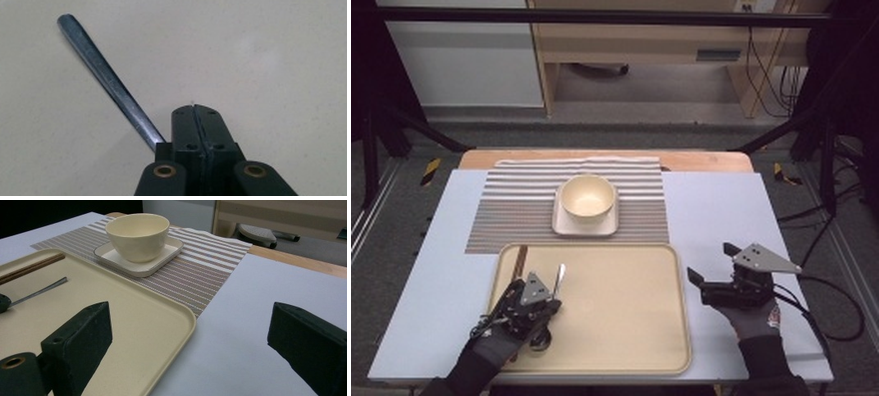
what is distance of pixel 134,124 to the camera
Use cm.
11.8 centimetres.
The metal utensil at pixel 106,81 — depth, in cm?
12.8 centimetres.
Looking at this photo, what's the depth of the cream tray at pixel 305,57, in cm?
13.5 centimetres.
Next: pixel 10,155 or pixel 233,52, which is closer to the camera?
Pixel 10,155.
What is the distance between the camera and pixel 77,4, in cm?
15.1 centimetres.
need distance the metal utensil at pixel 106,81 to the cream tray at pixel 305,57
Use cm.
9.8 centimetres.
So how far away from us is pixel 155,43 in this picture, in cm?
13.9 centimetres.
